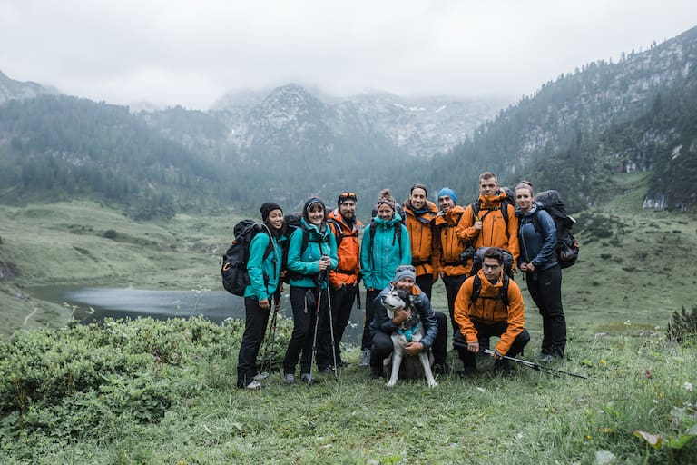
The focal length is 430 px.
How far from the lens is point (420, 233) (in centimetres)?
794

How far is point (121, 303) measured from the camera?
2516 inches

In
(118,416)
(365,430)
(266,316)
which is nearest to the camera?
(365,430)

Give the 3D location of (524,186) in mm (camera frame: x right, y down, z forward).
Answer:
(3042, -794, 7434)

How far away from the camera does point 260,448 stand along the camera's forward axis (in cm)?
482

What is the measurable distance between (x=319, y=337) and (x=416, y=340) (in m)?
1.95

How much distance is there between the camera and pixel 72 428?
5848mm

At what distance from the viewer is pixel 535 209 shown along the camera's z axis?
727 centimetres

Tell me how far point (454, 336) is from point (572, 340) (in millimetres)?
4669

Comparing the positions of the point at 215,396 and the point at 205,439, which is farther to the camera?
the point at 215,396

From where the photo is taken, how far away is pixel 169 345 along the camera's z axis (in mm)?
8812

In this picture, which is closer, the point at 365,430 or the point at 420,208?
the point at 365,430

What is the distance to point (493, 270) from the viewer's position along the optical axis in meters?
6.29

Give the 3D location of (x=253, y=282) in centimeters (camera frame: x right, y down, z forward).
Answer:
(-150, 80, 678)

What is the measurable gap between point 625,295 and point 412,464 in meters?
54.6

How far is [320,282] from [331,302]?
0.62m

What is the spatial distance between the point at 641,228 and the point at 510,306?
3113 inches

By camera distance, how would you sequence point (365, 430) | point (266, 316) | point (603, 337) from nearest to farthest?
point (365, 430) < point (266, 316) < point (603, 337)

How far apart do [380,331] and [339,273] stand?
1.33 m

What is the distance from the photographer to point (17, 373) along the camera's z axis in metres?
6.25

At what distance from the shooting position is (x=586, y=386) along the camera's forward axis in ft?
18.5

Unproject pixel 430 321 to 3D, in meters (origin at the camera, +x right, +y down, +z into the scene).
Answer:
(1.27, 1.39, 6.66)

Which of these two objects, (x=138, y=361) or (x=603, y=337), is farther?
(x=603, y=337)
